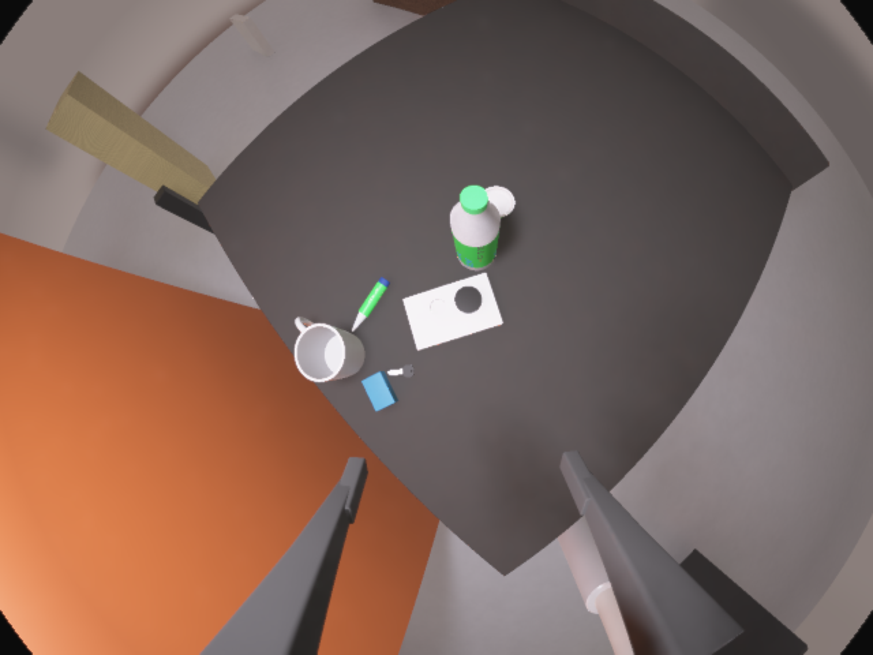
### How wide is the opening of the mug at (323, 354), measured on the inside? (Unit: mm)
73

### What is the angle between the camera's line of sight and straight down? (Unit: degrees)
10

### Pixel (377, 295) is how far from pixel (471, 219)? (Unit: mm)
211

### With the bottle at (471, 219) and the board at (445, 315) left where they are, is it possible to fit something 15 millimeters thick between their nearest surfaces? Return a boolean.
false

